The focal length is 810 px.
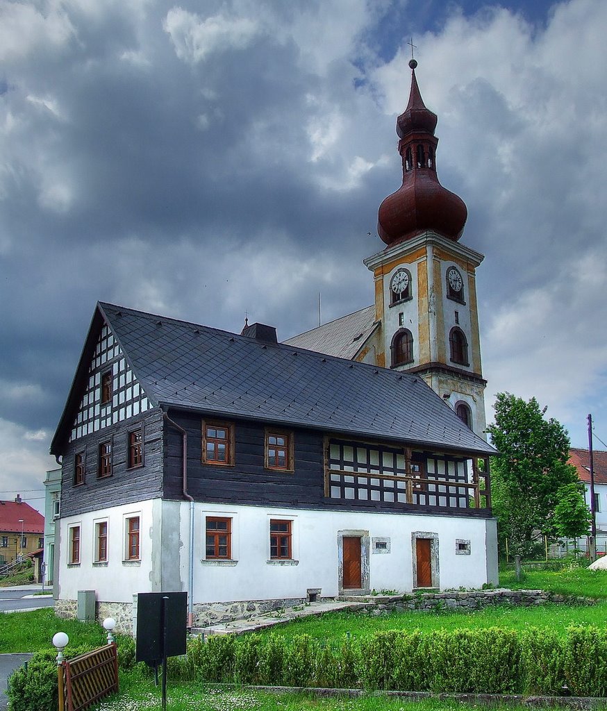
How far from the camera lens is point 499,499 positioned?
44281 millimetres

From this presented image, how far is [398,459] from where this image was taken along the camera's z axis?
2812 centimetres

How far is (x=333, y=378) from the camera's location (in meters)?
30.2

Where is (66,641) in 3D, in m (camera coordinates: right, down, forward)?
(-3.45, 4.17, 11.75)

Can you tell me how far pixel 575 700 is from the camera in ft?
37.7

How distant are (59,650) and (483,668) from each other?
20.9ft

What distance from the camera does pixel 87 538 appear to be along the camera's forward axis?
84.6 ft

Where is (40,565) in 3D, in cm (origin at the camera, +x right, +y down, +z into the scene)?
(-2087, 1668, 6406)

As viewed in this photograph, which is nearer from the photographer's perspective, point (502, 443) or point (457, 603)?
point (457, 603)

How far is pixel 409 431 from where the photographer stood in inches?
1125

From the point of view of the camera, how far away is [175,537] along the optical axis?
2136 cm

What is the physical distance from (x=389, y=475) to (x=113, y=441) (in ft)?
30.2

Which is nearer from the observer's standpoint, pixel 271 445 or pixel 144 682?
pixel 144 682

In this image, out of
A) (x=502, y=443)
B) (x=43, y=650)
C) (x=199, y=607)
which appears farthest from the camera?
(x=502, y=443)

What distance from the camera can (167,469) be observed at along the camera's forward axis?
2177 centimetres

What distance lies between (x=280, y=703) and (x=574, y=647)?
450cm

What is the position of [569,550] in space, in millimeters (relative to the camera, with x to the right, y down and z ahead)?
(17181, 12599, 52188)

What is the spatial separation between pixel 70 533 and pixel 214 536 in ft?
24.5

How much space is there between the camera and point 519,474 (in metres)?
44.2

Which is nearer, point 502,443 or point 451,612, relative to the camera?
point 451,612

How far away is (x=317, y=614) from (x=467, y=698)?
9334mm

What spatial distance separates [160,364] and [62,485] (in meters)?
7.58

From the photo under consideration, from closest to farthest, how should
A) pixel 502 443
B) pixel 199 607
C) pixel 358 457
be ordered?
pixel 199 607 → pixel 358 457 → pixel 502 443
